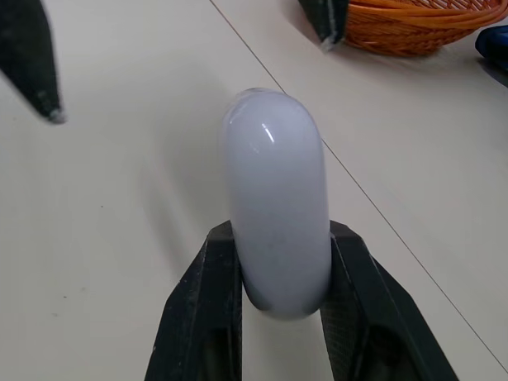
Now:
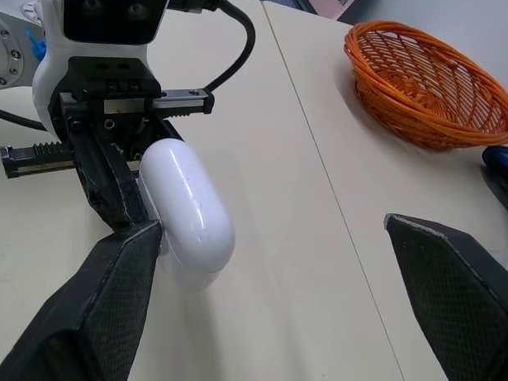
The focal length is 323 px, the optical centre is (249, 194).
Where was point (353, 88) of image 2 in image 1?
[306, 15]
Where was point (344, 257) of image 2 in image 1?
[359, 213]
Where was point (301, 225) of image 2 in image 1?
hidden
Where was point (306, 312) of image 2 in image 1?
hidden
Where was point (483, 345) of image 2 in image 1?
on the gripper
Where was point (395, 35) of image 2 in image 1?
out of view
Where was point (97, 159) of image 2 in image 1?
moved
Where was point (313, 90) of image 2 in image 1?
[260, 29]
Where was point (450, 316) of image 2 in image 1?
on the gripper
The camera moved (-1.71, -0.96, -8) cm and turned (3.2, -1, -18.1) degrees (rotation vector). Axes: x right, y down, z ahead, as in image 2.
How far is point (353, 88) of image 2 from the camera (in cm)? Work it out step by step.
Same point in image 1: (306, 15)
Lens distortion: small
With the camera's turn undone = (306, 15) rotated by (-3.2, 1, 18.1) degrees = (359, 63)
Disparity in y = 63 - 88 = -25 px
Pixels from centre = 63 - 194 = -131 px
Depth = (focal length × move down - pixels from centre × move ahead) / disparity = (323 × (-0.96) - (-131) × (-8)) / (-25) = (-310.08 - 1048) / (-25) = -1358.08 / (-25) = 54.3 cm
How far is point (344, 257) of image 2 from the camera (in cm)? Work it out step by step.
Same point in image 1: (359, 213)
Lens distortion: small
With the camera's turn undone = (359, 213) rotated by (-3.2, 1, 18.1) degrees = (352, 266)
Disparity in y = 266 - 257 = 9 px, too small to triangulate
Estimated depth ≈ 31.7 cm
